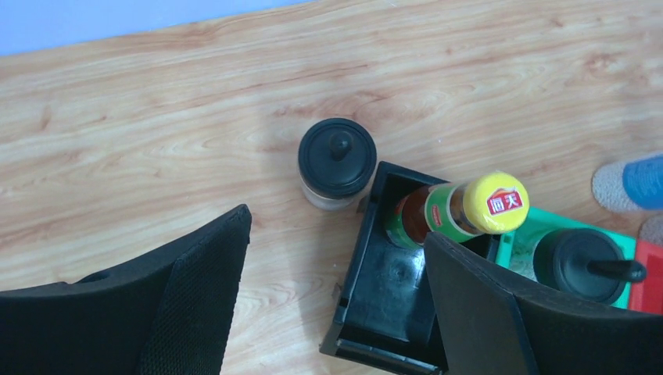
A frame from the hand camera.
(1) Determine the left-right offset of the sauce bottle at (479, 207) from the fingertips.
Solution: 3.0 in right to line up with the sauce bottle at (479, 207).
